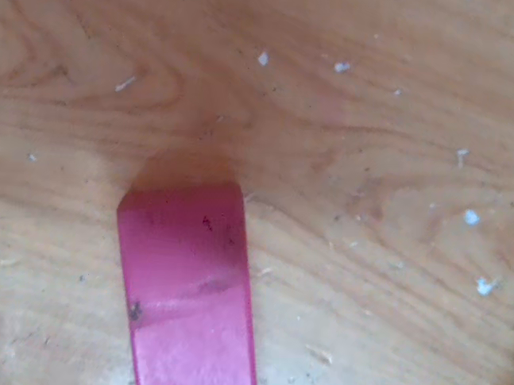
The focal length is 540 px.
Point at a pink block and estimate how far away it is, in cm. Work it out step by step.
Location: (179, 228)
Endpoints: (130, 329), (251, 319)
Apparent size = √((251 - 130)² + (329 - 319)²) = 121 px
Physical size ≈ 2.8 cm
Distance from the camera = focal length × physical size / apparent size = 540 × 2.8 / 121 = 12.5 cm
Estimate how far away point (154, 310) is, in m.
0.12
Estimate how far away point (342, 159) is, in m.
0.13
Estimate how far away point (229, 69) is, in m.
0.13
